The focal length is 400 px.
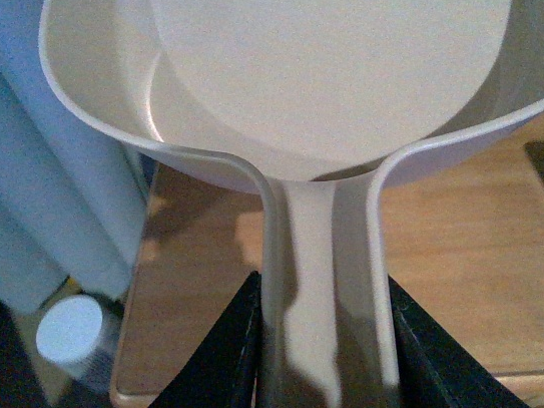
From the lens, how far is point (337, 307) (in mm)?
88

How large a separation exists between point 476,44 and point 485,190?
259mm

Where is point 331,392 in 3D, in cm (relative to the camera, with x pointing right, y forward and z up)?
(1.2, 8.0, -3.8)

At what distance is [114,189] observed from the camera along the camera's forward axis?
0.543m

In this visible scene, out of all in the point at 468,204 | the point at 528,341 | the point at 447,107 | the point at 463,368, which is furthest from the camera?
the point at 468,204

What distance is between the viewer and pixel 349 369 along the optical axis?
0.268 ft

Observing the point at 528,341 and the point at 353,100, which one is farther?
the point at 528,341

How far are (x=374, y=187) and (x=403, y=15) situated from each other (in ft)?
0.403

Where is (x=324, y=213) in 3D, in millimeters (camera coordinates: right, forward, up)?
(13, 101, -2)

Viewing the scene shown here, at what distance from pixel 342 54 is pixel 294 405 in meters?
0.148

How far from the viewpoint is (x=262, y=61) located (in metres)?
0.183

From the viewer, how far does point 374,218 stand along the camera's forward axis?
0.289ft

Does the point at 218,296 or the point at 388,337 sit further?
the point at 218,296

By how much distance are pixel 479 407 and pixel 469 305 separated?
0.983 ft

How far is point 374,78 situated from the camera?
17.2cm

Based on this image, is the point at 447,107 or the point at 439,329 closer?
the point at 439,329

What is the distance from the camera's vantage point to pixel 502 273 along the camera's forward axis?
33.8 cm

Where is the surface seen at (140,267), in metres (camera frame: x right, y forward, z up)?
(-0.120, 0.370, -0.058)

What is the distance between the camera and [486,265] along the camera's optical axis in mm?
344

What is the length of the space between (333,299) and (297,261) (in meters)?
0.012

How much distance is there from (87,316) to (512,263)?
0.633m

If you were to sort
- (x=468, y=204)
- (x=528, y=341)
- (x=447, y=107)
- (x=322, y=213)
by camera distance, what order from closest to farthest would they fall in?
(x=322, y=213)
(x=447, y=107)
(x=528, y=341)
(x=468, y=204)

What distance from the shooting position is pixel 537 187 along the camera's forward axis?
0.387 m
